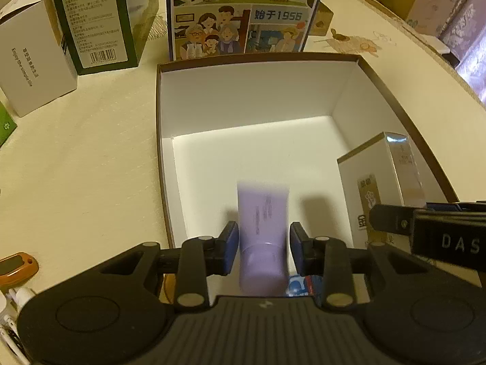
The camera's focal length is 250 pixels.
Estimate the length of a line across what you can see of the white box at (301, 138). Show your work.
Actual size ≈ 20.1 cm
Edge pixels: (301, 53), (303, 226)
Size in pixels = √((303 - 301)² + (226 - 53)²) = 173 px
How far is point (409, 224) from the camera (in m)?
0.131
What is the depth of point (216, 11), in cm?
30.2
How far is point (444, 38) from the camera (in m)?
1.214
